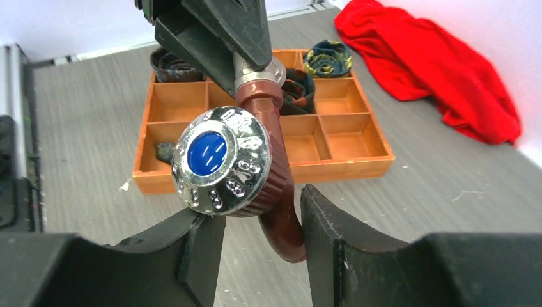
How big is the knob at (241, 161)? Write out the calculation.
Physical span ≈ 4.9 cm
Opposite edges: (173, 157), (288, 165)
Apparent span = √((288 - 173)² + (165 - 157)²) = 115 px
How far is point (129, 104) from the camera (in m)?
0.469
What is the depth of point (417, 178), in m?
0.418
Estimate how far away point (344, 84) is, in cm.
47.9
